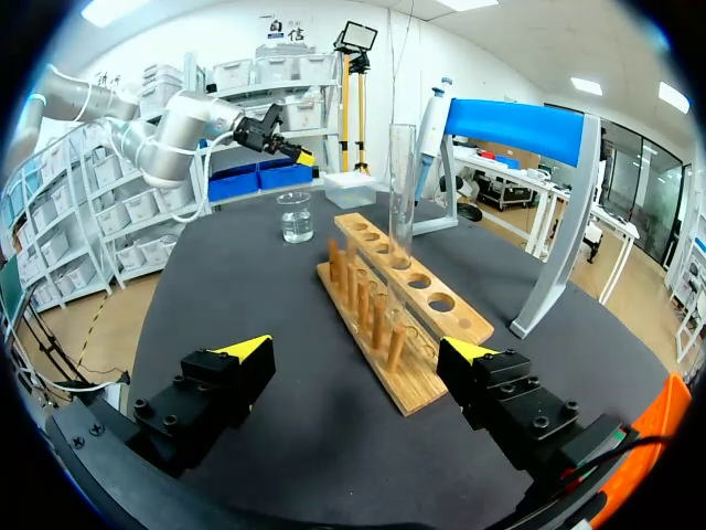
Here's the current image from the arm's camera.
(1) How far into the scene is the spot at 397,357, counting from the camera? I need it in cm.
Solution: 18.0 cm
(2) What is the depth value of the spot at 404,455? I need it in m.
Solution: 0.133 m
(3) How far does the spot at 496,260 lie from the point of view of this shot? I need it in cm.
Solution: 37.0 cm
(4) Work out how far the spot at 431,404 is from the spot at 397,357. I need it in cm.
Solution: 6.1 cm
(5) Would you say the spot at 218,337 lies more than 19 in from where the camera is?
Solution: no
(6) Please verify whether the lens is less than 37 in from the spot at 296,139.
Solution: no
